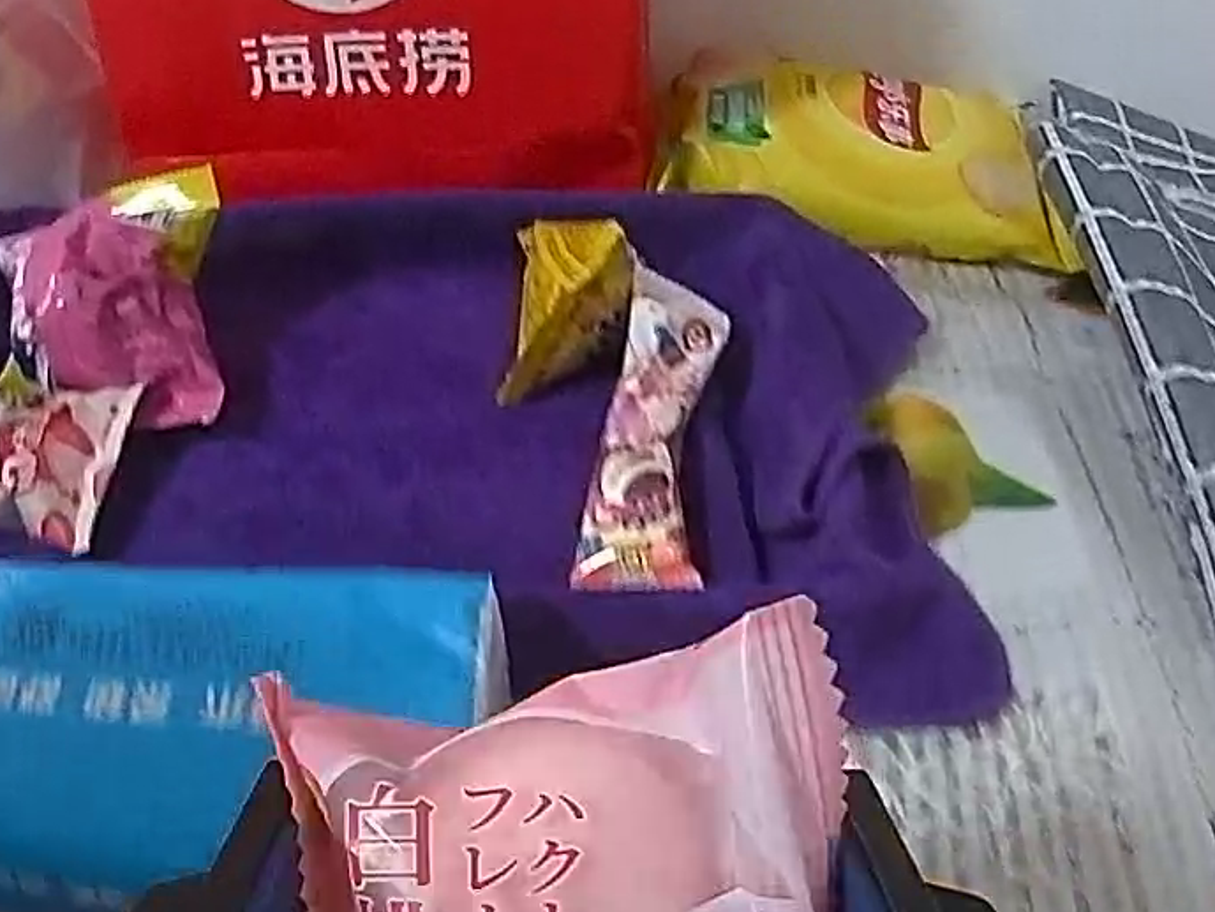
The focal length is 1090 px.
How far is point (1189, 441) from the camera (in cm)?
30.7
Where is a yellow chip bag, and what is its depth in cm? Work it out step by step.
Location: (579, 267)
Edge pixels: (560, 380), (581, 220)
Apparent size = sqrt((581 - 560)**2 + (380 - 220)**2) = 161 px
Real size ~ 5.5 cm
Distance = focal length * real size / apparent size = 1090 * 5.5 / 161 = 37.2 cm
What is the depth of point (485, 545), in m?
0.33
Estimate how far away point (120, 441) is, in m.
0.34
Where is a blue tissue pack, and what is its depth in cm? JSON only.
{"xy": [60, 745], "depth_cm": 21.3}
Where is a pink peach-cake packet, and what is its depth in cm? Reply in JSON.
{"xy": [579, 888], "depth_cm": 9.6}
